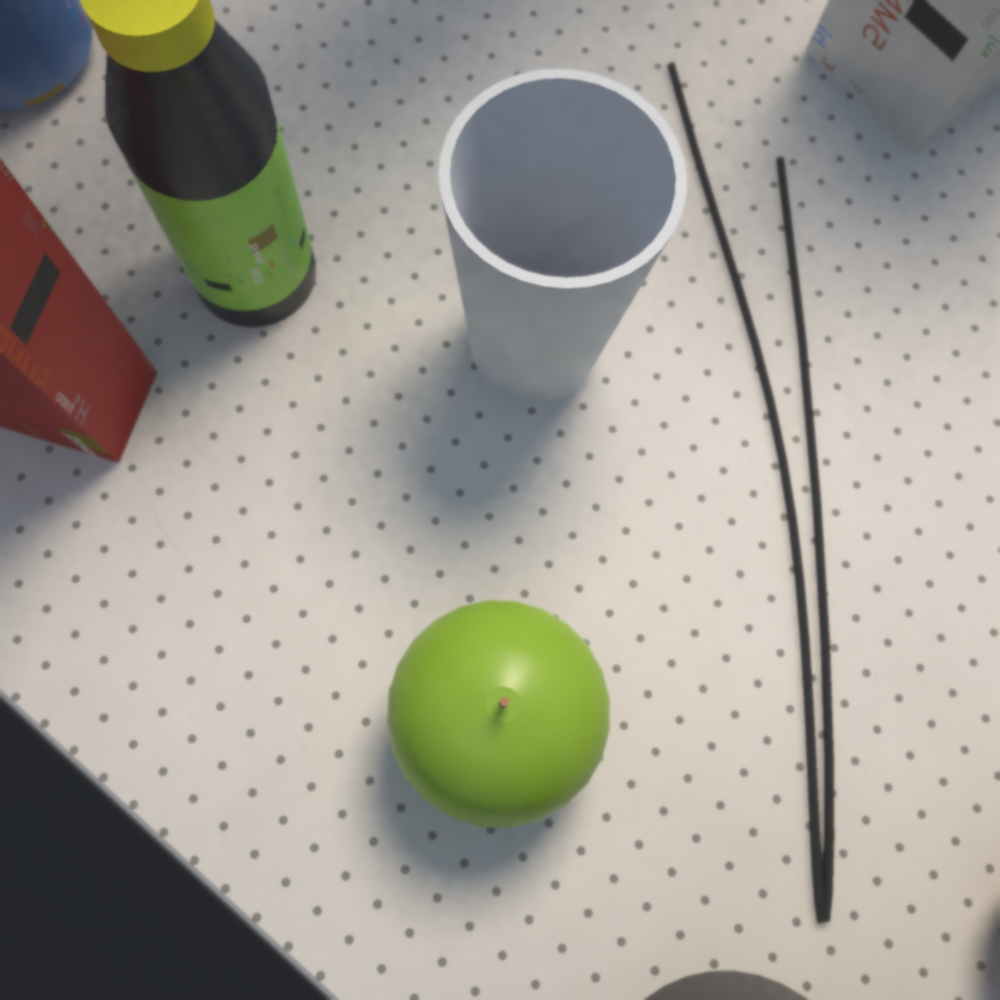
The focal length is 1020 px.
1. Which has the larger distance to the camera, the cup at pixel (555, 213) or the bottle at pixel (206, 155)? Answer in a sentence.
My answer is the cup.
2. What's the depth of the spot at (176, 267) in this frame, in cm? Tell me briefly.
39.0 cm.
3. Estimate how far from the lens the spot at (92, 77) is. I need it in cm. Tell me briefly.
Looks like 41.1 cm.
